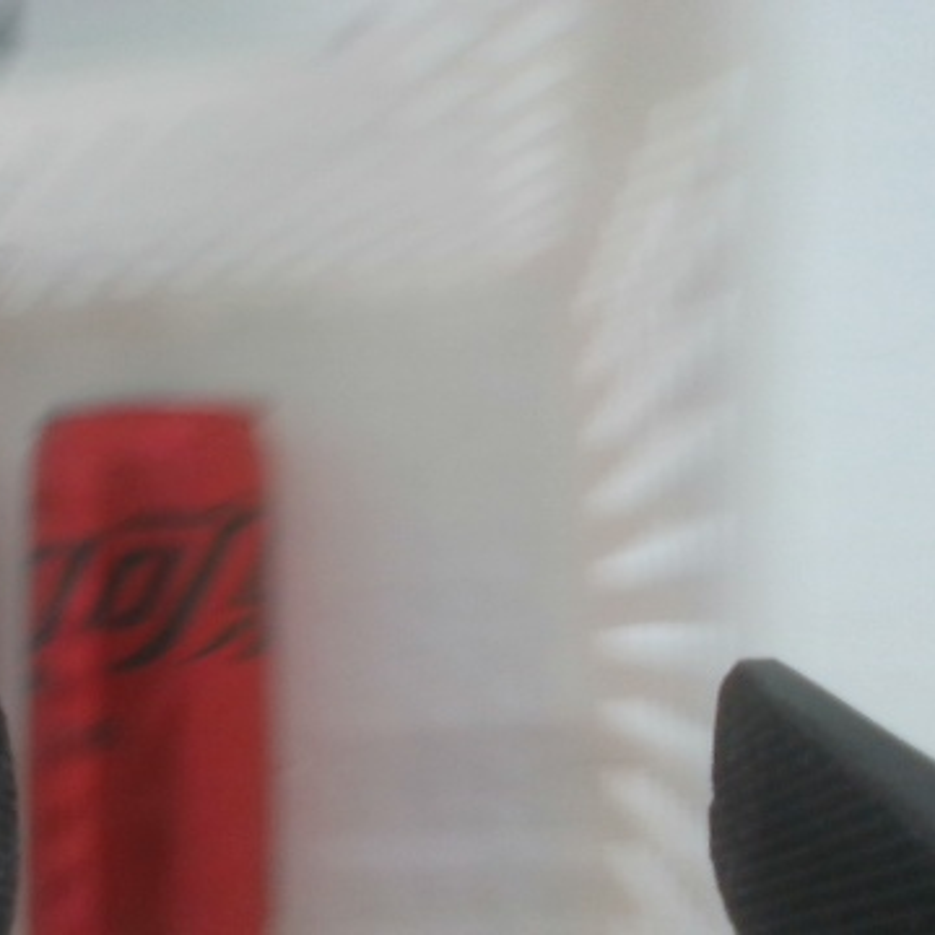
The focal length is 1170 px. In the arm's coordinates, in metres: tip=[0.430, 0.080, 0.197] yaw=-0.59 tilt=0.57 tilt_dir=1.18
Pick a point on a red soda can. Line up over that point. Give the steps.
Red soda can: at (146, 648)
Going straight down, the gripper lands at: (445, 730)
Error right in the picture: about -0.056 m
Error up in the picture: about 0.019 m
Picture right, in the arm's axes = (cos(yaw), sin(yaw)) = (cos(-0.59), sin(-0.59)) = (0.831, -0.556)
Picture up, in the arm's axes = (-sin(yaw), cos(yaw)) = (0.556, 0.831)
Move = error right * picture right + error up * picture up = -0.056 * (0.831, -0.556) + 0.019 * (0.556, 0.831) = (-0.036, 0.047) m
Target = tip + move = (0.430, 0.080) + (-0.036, 0.047) = (0.394, 0.127) m
Distance to move = sqrt((-0.036)^2 + 0.047^2) = 0.059 m
Lined up before the move (within 0.02 m)? 0.059 >= 0.02, so no
